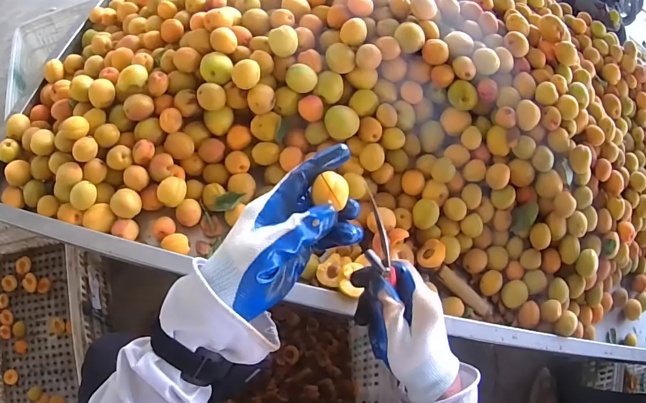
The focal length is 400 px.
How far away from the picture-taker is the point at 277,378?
0.74 m

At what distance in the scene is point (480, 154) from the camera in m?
0.60

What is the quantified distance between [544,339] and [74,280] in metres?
0.80

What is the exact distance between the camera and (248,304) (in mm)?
312

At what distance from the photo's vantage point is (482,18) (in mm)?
589

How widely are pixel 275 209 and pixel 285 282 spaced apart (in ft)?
0.23

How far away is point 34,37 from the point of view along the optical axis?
92.1 centimetres

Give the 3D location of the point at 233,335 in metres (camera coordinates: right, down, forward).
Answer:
(-0.069, 0.109, 0.305)

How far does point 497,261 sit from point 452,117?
0.755ft

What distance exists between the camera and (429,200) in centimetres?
56.8

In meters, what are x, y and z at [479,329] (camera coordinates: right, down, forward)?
(0.225, 0.168, 0.506)

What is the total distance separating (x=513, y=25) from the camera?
58.2cm

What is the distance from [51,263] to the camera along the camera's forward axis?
832mm

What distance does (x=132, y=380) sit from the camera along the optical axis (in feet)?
0.97

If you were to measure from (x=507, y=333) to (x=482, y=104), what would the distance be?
338 millimetres

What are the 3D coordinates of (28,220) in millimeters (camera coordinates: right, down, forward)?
(-413, 24, 454)
